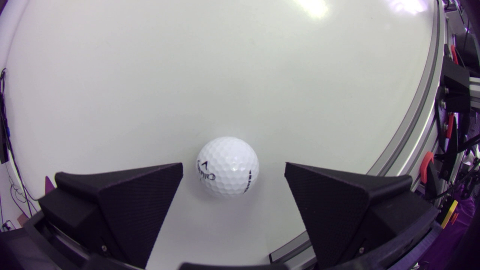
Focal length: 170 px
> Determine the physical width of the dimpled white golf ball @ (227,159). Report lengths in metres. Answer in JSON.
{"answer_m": 0.039}
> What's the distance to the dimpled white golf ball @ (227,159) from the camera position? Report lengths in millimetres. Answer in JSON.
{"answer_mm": 97}
